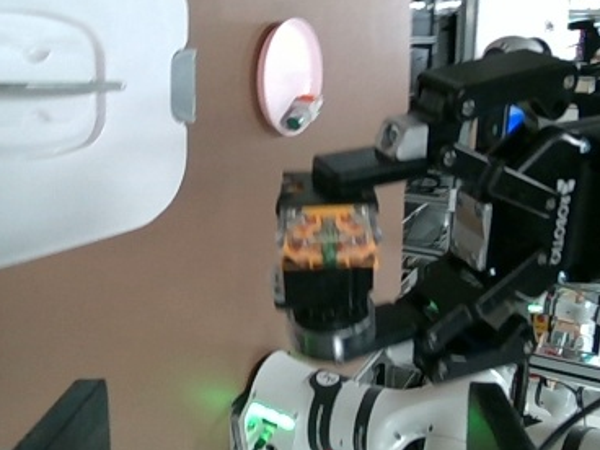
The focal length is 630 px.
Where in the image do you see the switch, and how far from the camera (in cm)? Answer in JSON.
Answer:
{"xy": [326, 255], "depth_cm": 18.7}

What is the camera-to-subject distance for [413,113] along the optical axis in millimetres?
204

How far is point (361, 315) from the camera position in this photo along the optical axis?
19.5cm

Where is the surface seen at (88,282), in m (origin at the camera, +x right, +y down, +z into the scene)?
(-0.229, 0.062, 0.705)

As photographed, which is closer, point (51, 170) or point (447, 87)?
point (447, 87)

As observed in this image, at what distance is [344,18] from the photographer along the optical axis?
3.791 feet

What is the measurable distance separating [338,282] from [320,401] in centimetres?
83.1

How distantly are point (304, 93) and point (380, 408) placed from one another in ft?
1.661

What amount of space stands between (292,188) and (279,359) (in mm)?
911

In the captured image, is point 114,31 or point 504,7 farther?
point 504,7

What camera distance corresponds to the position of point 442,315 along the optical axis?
0.698 feet

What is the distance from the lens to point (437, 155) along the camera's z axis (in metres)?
0.200

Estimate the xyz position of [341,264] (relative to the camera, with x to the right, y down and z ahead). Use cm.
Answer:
(1.3, 1.2, 18.9)

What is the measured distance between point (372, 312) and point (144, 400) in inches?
26.92

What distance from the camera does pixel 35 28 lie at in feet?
1.369

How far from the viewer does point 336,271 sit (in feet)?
0.620

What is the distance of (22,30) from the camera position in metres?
0.409

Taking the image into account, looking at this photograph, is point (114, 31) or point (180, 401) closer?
point (114, 31)
